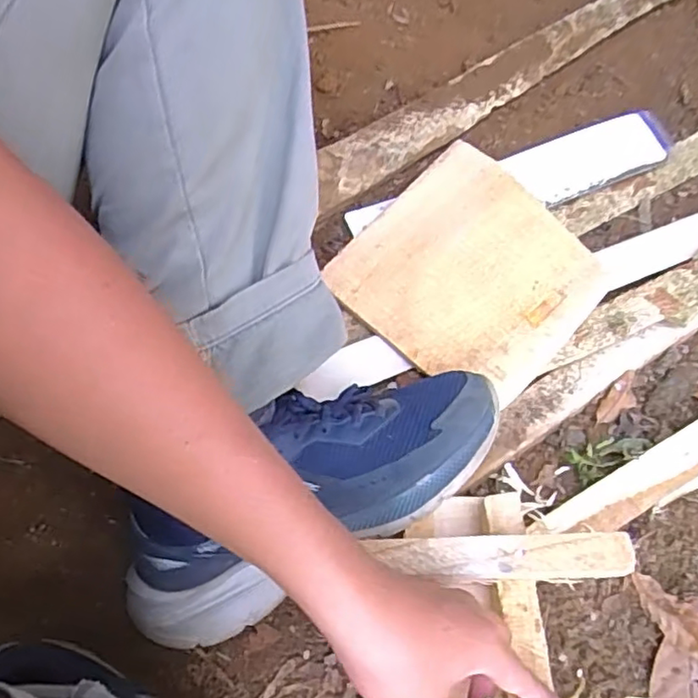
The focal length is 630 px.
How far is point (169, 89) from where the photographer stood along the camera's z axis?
334mm

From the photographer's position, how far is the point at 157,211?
0.35 meters

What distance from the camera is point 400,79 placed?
637mm

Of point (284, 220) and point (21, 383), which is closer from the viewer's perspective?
point (21, 383)

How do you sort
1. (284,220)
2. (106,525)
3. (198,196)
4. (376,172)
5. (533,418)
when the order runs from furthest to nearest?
(376,172) → (533,418) → (106,525) → (284,220) → (198,196)

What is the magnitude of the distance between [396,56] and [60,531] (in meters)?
0.53

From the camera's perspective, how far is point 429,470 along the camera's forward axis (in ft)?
1.40

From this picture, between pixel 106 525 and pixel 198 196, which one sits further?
pixel 106 525

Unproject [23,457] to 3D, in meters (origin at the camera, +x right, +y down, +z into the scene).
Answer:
(-0.247, 0.082, 0.478)

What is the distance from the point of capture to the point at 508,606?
41.7 cm

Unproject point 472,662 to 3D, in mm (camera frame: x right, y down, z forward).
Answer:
(66, 168, 325)

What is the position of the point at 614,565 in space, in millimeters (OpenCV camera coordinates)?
(172, 140, 394)

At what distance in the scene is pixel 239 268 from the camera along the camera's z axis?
38.2 centimetres

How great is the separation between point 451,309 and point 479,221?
88 mm

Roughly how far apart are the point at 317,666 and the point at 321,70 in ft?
1.71

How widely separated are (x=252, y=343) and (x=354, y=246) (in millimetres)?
192

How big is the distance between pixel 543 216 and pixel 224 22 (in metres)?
0.33

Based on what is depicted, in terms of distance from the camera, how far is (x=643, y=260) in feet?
1.88

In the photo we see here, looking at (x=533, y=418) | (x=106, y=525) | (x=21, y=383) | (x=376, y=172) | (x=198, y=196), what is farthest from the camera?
(x=376, y=172)

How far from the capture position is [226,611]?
0.41m

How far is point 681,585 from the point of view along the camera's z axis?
468 mm

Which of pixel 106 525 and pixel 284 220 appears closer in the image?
pixel 284 220

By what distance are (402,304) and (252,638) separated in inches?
11.26
